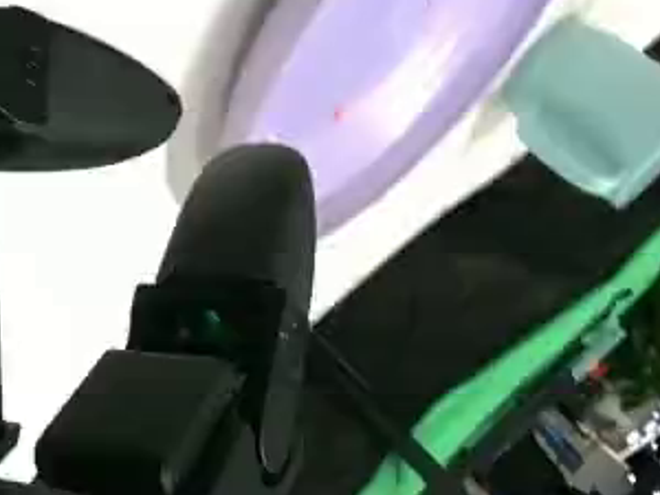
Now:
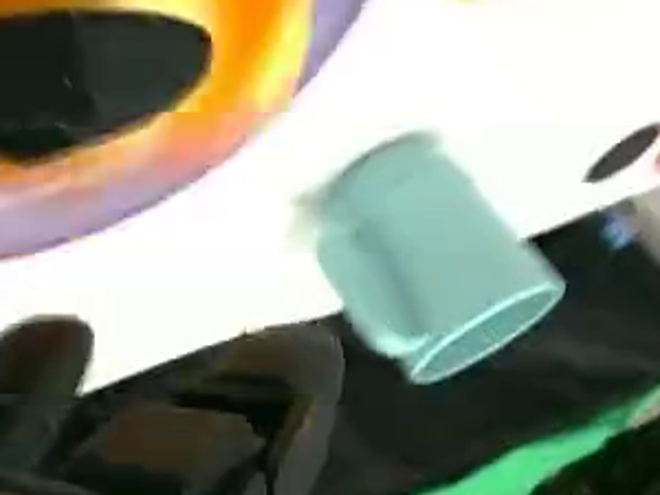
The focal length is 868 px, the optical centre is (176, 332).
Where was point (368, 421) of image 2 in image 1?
[522, 248]
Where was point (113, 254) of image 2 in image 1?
hidden
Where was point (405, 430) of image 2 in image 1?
[556, 246]
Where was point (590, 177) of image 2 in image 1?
out of view
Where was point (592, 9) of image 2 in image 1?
out of view
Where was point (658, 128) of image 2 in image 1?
out of view
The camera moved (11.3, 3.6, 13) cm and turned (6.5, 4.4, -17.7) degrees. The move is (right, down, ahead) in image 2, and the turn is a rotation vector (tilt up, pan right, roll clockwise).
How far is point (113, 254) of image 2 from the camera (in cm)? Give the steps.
Match in image 1: hidden, so can't triangulate
Depth by eye ≈ 36.9 cm
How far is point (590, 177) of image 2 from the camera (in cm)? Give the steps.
Match in image 1: out of view, so can't triangulate
Depth by eye ≈ 56.2 cm
